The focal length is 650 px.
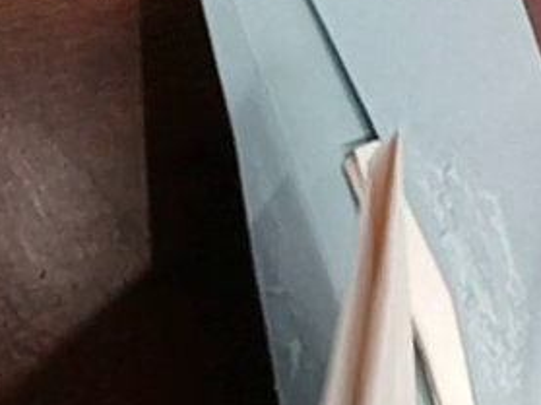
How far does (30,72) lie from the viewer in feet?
0.38

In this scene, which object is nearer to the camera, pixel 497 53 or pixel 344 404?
pixel 344 404

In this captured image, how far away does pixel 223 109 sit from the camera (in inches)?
5.43

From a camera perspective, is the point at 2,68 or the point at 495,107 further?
the point at 495,107

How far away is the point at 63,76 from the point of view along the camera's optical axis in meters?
0.12

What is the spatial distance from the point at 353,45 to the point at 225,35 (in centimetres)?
3.5

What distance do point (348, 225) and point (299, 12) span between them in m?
0.05

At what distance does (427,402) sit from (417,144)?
0.218 ft

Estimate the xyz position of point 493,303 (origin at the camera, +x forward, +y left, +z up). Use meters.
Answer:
(0.172, -0.062, -0.027)

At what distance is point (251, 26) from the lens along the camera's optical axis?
142mm

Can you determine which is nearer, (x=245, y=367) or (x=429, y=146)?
(x=245, y=367)

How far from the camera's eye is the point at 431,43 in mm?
174

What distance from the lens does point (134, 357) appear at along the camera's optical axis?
12.0 cm

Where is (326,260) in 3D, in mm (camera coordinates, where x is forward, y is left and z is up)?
(145, -13, -13)

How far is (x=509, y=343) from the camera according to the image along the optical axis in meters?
0.17

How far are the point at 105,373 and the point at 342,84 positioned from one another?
8.5cm

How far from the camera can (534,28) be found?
209mm
